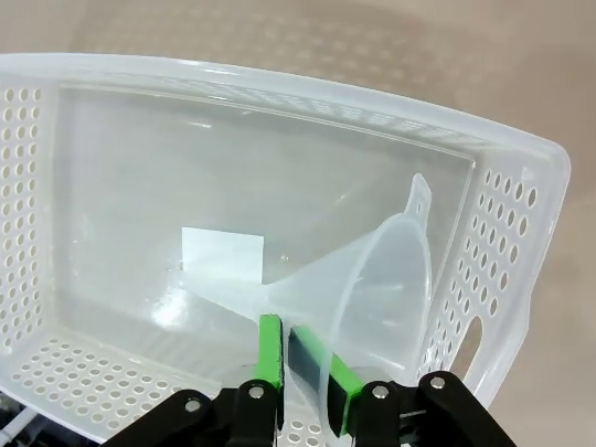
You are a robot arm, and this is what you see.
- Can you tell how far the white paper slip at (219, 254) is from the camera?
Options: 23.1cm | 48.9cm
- 23.1cm
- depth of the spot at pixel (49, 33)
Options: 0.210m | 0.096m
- 0.210m
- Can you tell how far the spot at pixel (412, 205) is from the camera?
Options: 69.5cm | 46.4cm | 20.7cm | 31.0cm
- 20.7cm
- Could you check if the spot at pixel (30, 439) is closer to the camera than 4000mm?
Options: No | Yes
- Yes
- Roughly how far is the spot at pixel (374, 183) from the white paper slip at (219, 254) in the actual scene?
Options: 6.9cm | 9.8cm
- 9.8cm
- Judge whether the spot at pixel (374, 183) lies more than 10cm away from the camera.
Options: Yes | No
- Yes
